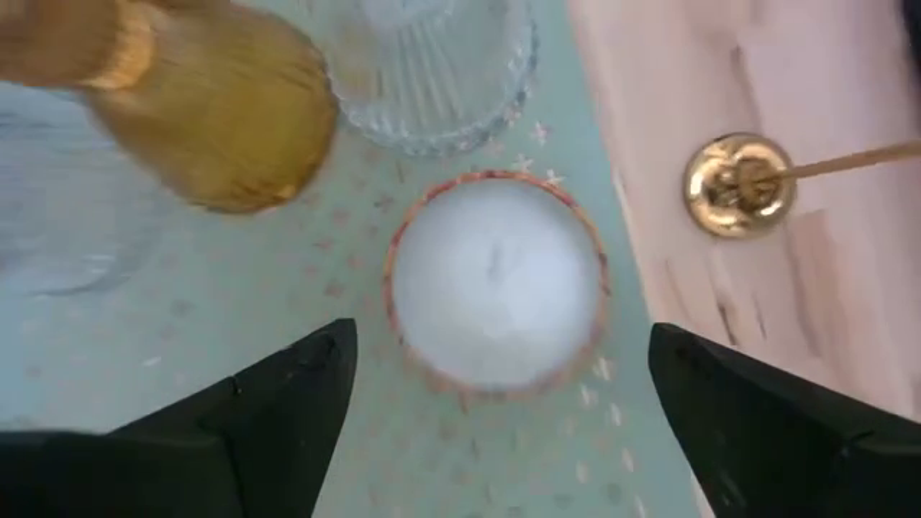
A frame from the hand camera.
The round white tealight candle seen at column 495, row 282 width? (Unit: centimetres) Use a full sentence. To grasp the round white tealight candle seen at column 495, row 282, the gripper must open about 5.6 cm.
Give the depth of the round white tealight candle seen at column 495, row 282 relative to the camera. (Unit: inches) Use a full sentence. The camera sees the round white tealight candle seen at column 495, row 282 at a depth of 4.8 in.
